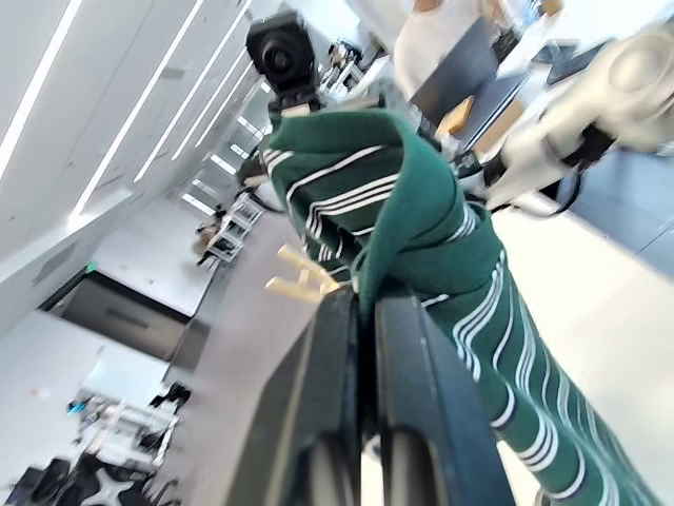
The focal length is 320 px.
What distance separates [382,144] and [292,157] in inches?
1.47

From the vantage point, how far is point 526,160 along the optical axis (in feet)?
1.046

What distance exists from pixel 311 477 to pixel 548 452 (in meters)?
0.152

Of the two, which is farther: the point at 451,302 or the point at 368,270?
the point at 451,302

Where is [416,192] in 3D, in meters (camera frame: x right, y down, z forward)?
(0.020, -0.023, 0.095)

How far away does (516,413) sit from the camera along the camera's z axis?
14.4 cm

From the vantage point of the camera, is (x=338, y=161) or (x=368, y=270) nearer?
(x=368, y=270)

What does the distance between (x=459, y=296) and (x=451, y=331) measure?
0.61 inches

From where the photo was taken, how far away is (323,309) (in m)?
0.077

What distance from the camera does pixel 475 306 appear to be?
4.78 inches

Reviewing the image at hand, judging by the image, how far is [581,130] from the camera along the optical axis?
0.944 feet

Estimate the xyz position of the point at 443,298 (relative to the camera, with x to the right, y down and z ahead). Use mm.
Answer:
(35, 10, 117)

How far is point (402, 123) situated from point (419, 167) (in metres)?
0.022

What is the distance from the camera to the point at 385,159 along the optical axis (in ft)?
0.380

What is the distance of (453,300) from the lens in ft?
0.386

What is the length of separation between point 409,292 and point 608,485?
0.685 feet

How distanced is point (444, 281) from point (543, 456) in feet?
0.361

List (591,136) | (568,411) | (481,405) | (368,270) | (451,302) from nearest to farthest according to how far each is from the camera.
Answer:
1. (481,405)
2. (368,270)
3. (451,302)
4. (568,411)
5. (591,136)

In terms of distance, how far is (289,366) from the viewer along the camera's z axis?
65 millimetres

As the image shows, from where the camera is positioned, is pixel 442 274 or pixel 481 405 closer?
pixel 481 405

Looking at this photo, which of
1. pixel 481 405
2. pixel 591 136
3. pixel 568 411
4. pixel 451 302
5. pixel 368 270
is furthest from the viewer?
pixel 591 136

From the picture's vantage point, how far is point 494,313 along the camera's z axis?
12.9 centimetres

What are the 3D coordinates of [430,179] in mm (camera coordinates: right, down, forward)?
(25, -28, 97)
